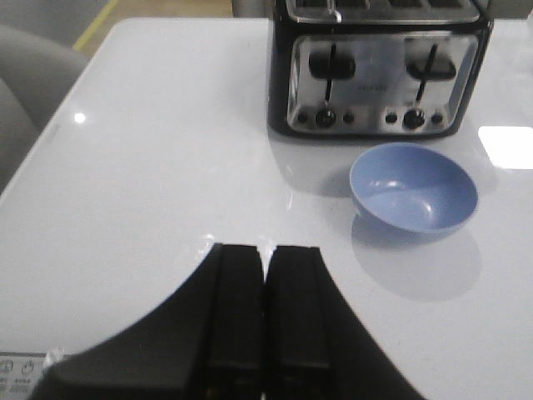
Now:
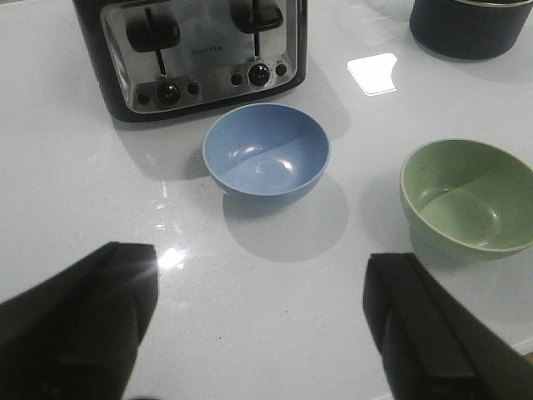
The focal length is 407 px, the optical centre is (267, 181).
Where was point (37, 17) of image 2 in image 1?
[222, 35]
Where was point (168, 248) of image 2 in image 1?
hidden
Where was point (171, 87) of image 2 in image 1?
[329, 113]
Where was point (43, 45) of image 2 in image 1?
[224, 58]
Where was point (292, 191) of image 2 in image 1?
[431, 232]
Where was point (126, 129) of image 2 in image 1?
[277, 140]
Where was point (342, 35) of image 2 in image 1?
[501, 99]
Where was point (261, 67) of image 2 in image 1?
[418, 113]
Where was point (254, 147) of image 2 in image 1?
[396, 183]
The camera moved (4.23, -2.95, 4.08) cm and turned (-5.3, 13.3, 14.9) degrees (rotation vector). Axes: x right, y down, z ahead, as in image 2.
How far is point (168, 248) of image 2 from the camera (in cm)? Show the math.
In image 1: hidden, so can't triangulate
Estimated depth ≈ 41.7 cm
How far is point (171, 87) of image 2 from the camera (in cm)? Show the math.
In image 1: (329, 113)
Lens distortion: small
With the camera's turn undone = (329, 113) rotated by (5.3, -13.3, -14.9) degrees = (210, 72)
Disparity in x = 210 - 171 = 39 px
Pixels from centre = 210 - 267 = -57 px
Depth = (focal length * move right - pixels from centre * move ahead) / disparity = (407 * 4.23 - (-57) * 4.08) / 39 = (1721.61 - (-232.56)) / 39 = 1954.17 / 39 = 50.1 cm
